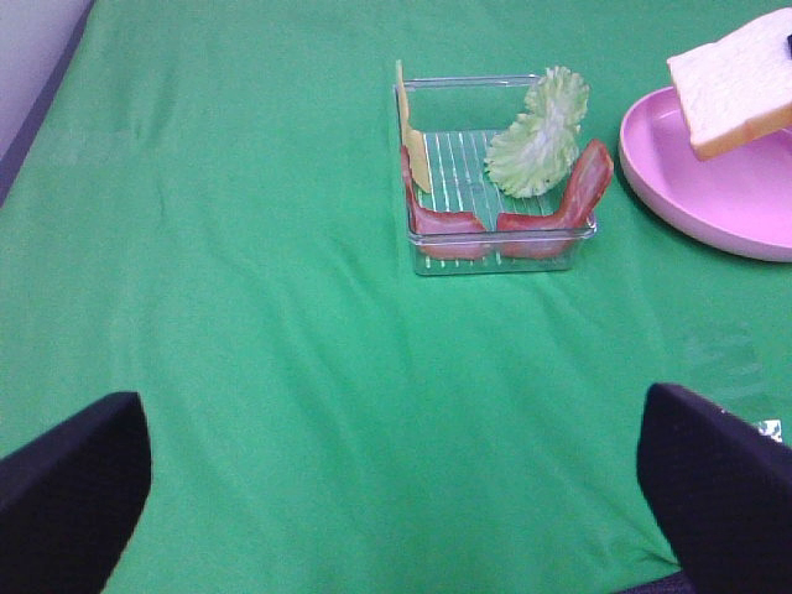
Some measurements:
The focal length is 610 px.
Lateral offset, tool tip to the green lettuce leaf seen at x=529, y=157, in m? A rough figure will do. right: 0.12 m
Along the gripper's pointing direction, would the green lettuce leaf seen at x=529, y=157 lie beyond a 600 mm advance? no
